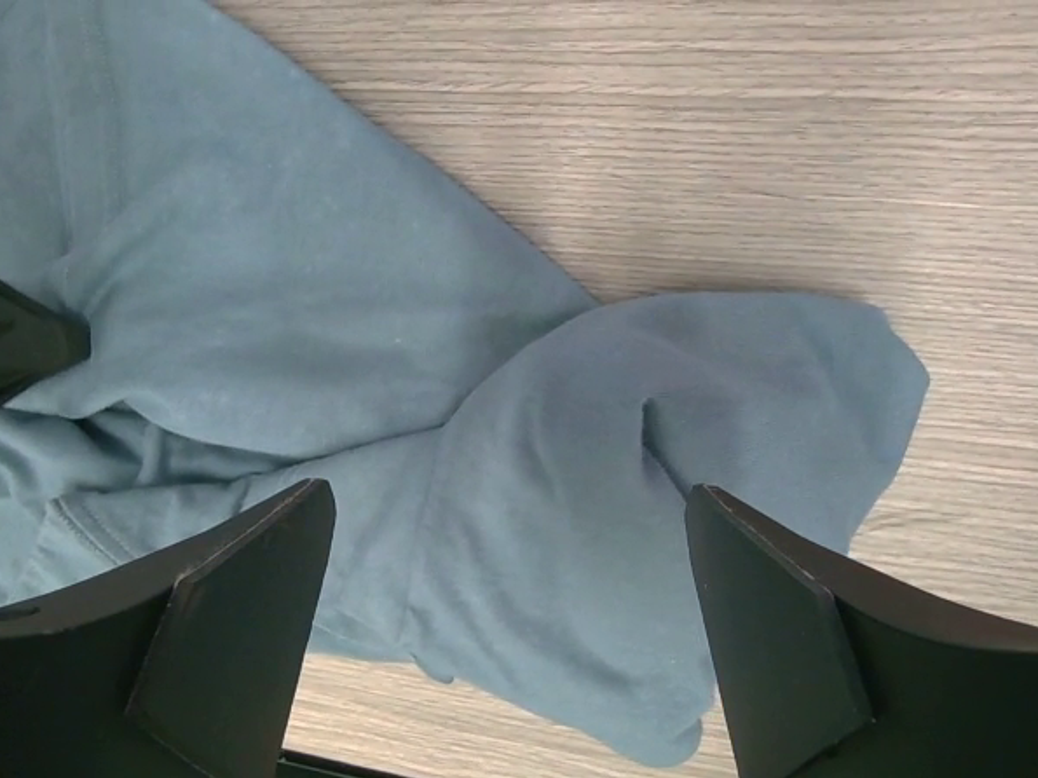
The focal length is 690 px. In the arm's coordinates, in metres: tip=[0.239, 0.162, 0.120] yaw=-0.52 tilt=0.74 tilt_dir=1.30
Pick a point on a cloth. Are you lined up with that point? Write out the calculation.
Cloth: pixel (302, 304)
Spot straight below the gripper: (550, 447)
Offset right in the image ≈ -0.104 m
Offset up in the image ≈ 0.042 m
Image right, in the arm's axes = (cos(yaw), sin(yaw)) = (cos(-0.52), sin(-0.52)) = (0.868, -0.497)
Image up, in the arm's axes = (-sin(yaw), cos(yaw)) = (0.497, 0.868)
Move = offset right * image right + offset up * image up = -0.104 * (0.868, -0.497) + 0.042 * (0.497, 0.868) = (-0.069, 0.088) m
Target = tip + move = (0.239, 0.162) + (-0.069, 0.088) = (0.170, 0.250) m
Length of the move = sqrt((-0.069)^2 + 0.088^2) = 0.112 m
Lined up (within 0.02 m)? 0.112 >= 0.02, so no
